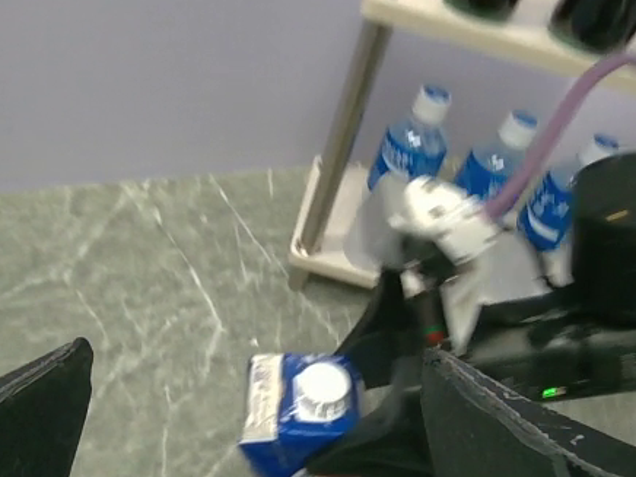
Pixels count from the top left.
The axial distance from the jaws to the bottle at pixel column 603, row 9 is 35 centimetres.
